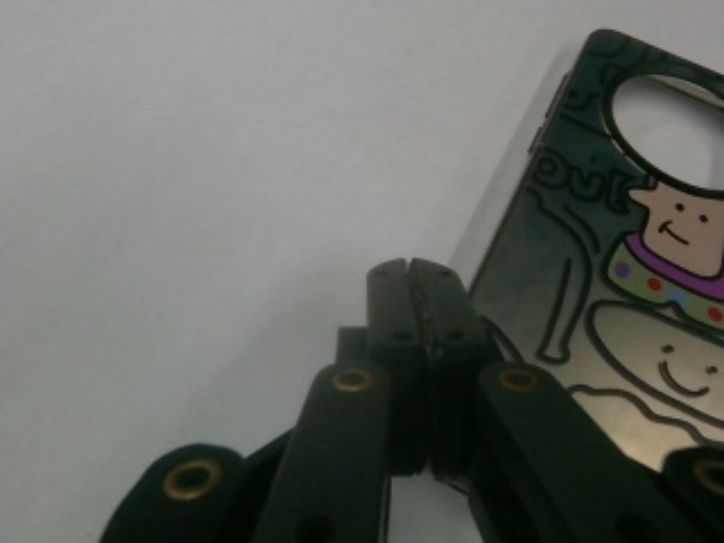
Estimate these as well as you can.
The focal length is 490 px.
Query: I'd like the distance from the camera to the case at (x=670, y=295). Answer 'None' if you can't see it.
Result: 12.8 centimeters.
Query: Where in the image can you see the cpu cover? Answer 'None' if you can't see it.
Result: None
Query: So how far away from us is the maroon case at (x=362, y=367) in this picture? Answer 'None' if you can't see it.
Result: None
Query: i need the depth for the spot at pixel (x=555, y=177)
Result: 14.2 centimeters.
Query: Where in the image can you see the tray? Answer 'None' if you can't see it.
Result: None
